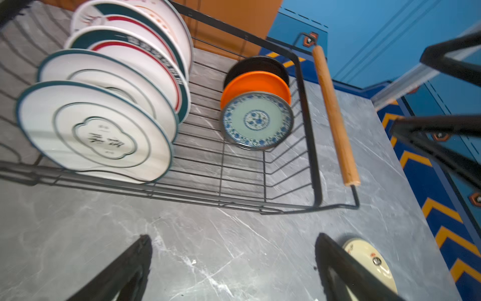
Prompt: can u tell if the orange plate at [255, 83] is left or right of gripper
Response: right

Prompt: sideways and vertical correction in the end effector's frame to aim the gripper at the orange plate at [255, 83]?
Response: 4.5 cm to the right / 4.5 cm up

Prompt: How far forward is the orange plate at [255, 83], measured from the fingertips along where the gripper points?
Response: 28.6 cm

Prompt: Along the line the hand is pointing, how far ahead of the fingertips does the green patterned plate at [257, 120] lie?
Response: 27.8 cm

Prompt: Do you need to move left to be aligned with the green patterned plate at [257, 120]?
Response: no

